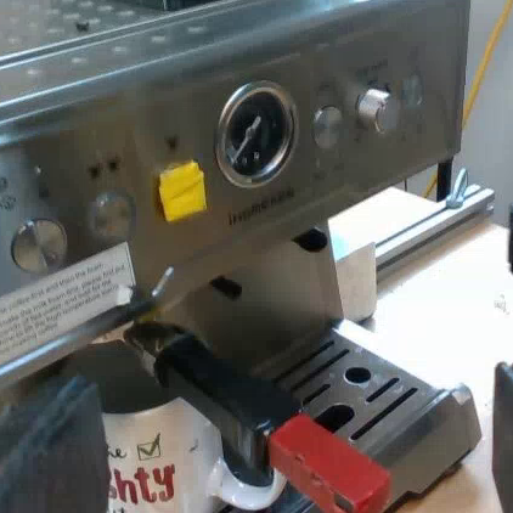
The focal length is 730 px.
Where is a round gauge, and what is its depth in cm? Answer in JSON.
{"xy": [255, 130], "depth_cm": 31.6}
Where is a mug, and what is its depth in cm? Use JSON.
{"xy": [172, 477], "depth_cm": 38.9}
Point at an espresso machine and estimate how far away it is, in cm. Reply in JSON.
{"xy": [107, 164], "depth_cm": 26.9}
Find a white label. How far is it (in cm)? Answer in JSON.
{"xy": [18, 322], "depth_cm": 26.5}
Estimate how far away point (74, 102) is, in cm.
25.2
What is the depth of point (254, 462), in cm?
28.8
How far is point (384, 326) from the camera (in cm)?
66.5
